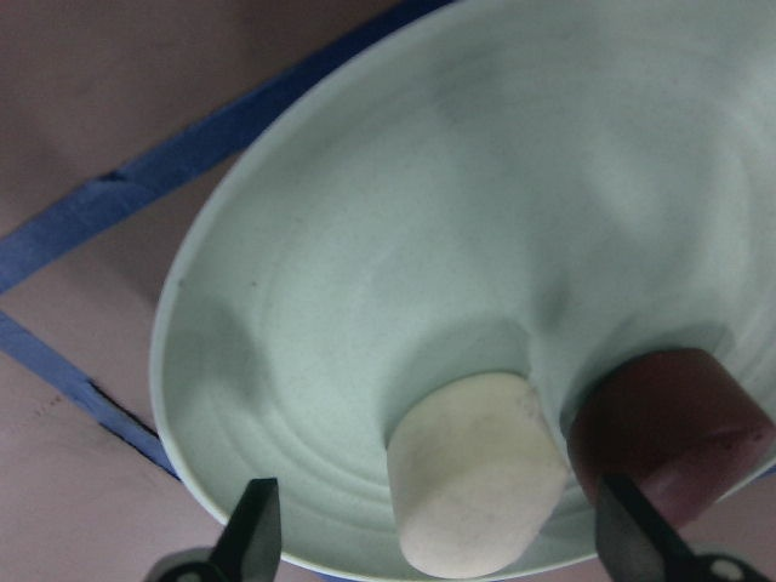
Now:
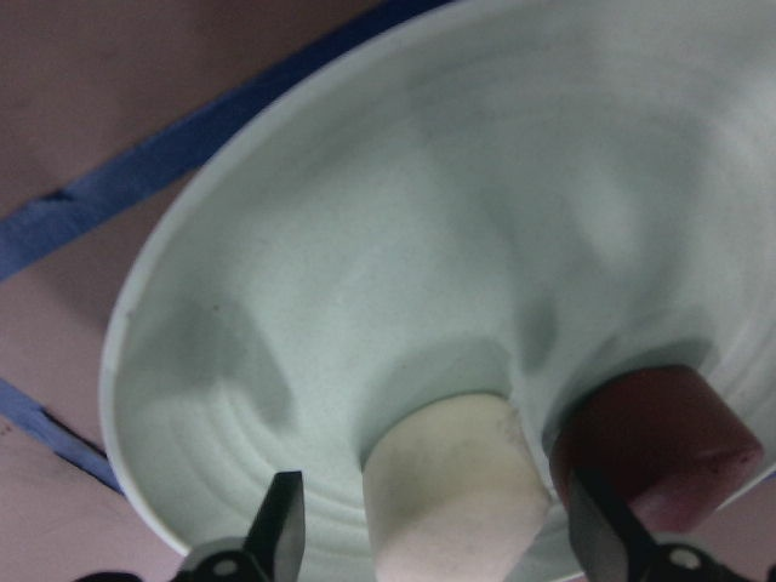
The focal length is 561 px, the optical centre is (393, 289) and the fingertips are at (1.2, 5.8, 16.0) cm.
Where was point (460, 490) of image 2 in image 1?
[482, 460]
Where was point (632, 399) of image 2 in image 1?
[648, 380]
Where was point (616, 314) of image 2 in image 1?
[632, 296]
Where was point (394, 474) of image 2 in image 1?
[418, 448]
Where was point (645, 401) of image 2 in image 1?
[661, 382]
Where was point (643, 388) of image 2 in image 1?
[659, 370]
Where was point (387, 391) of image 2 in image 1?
[411, 368]
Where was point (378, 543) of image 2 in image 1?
[403, 513]
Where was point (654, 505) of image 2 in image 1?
[669, 480]
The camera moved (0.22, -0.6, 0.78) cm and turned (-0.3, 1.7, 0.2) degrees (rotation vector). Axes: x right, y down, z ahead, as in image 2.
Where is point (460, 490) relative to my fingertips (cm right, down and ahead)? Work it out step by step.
Same point in image 1: (482, 460)
Lens distortion: small
With the camera's turn undone = (482, 460) rotated by (0.3, -1.7, -0.2) degrees = (465, 456)
Disparity in y = 456 - 490 = -34 px
Pixels from centre = 456 - 289 = 167 px
Depth = (focal length * move down - pixels from centre * move ahead) / disparity = (561 * (-0.6) - 167 * 0.78) / (-34) = (-336.6 - 130.26) / (-34) = -466.86 / (-34) = 13.7 cm
Right of the camera = (x - centre x) * depth / focal length = (460 - 393) * 13.7 / 561 = 1.6 cm
Down from the camera = (y - centre y) * depth / focal length = (490 - 289) * 13.7 / 561 = 4.9 cm
Offset = (right, down, depth) - fingertips = (1.6, 4.9, 13.7) - (1.2, 5.8, 16.0) = (0.4, -0.9, -2.3) cm
If I closed now, would that point be between the fingertips? maybe
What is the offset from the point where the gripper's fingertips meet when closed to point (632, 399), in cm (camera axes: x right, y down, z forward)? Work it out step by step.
Same point in image 1: (648, 380)
Lens distortion: small
With the camera's turn undone = (648, 380) rotated by (0.3, -1.7, -0.2) degrees = (628, 375)
Disparity in y = 375 - 399 = -24 px
Pixels from centre = 375 - 289 = 86 px
Depth = (focal length * move down - pixels from centre * move ahead) / disparity = (561 * (-0.6) - 86 * 0.78) / (-24) = (-336.6 - 67.08) / (-24) = -403.68 / (-24) = 16.8 cm
Right of the camera = (x - centre x) * depth / focal length = (632 - 393) * 16.8 / 561 = 7.2 cm
Down from the camera = (y - centre y) * depth / focal length = (399 - 289) * 16.8 / 561 = 3.3 cm
Offset = (right, down, depth) - fingertips = (7.2, 3.3, 16.8) - (1.2, 5.8, 16.0) = (6.0, -2.5, 0.8) cm
If I closed now, would that point be between the fingertips? no
